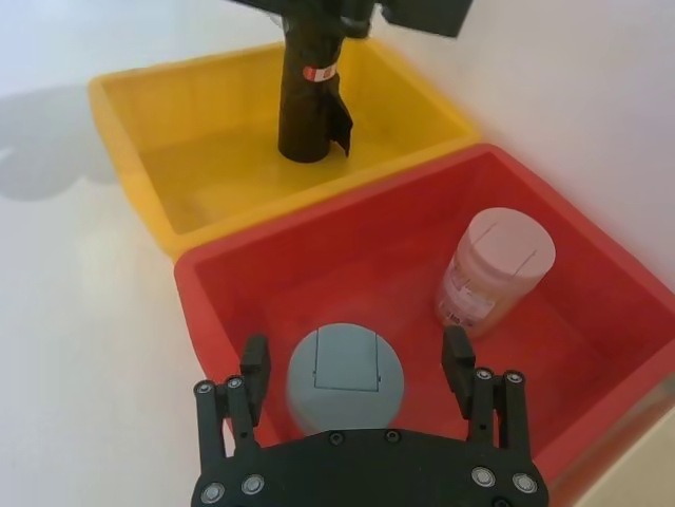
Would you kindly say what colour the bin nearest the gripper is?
The bin nearest the gripper is red.
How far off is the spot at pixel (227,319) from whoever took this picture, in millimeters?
Approximately 262 millimeters.
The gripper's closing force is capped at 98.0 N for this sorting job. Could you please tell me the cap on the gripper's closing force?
98.0 N
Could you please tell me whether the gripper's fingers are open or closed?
Open
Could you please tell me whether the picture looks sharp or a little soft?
A little soft
